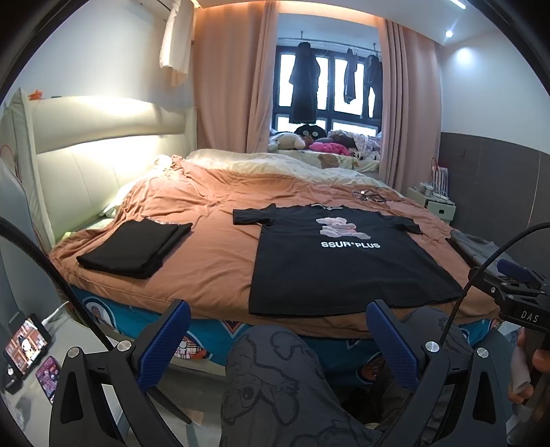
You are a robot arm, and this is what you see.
<question>Distance of the point at x=351, y=157 from the lens? A rough figure will do.</question>
<answer>6 ft, roughly.</answer>
<question>Depth-wise, the point at x=136, y=119 or the bed located at x=213, y=261: which comes first?</question>
<answer>The bed located at x=213, y=261 is closer.</answer>
<question>Check whether the distance from the camera to the point at x=269, y=149 is below 4 ft. (Y/N)</question>
<answer>N</answer>
<question>Is the point at x=385, y=292 less than 1.8 ft from the camera? (Y/N)</question>
<answer>Y</answer>
<question>Depth of the point at x=361, y=100 from the viewer? A rough figure will do.</question>
<answer>I'd estimate 7 ft.</answer>
<question>I need to know which is nearer the camera, the point at x=154, y=344 or the point at x=260, y=103.</question>
<answer>The point at x=154, y=344 is closer to the camera.</answer>
<question>What's the straight distance from the bed located at x=213, y=261 over to the point at x=136, y=119? A rough figure will do.</question>
<answer>My estimate is 4 ft.</answer>
